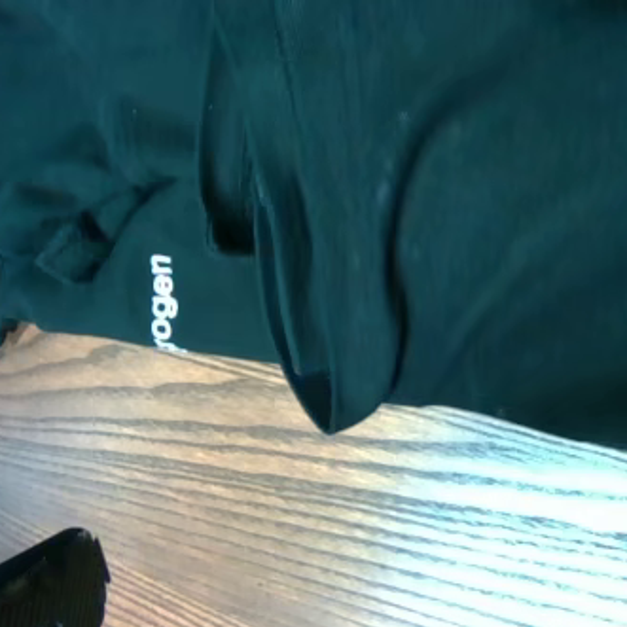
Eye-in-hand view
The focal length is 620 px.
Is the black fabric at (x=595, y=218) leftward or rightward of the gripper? Right
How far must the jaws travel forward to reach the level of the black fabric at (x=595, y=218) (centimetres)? 10.0 cm
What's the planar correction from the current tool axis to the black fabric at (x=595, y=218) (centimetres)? 5.7 cm right, 3.0 cm up
